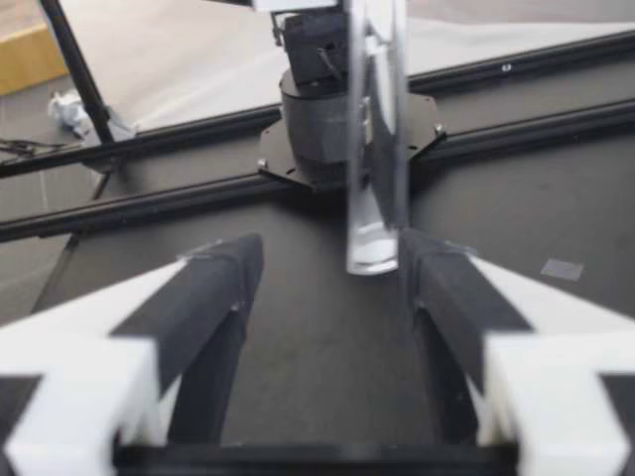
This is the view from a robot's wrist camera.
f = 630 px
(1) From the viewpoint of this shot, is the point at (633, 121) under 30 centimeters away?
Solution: No
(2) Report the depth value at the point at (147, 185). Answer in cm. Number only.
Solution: 77.6
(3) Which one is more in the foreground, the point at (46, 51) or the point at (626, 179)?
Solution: point at (626, 179)
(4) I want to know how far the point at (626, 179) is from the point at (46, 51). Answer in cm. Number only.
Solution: 416.7
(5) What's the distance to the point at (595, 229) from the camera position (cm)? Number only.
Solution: 53.0
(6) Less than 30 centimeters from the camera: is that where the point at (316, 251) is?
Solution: No
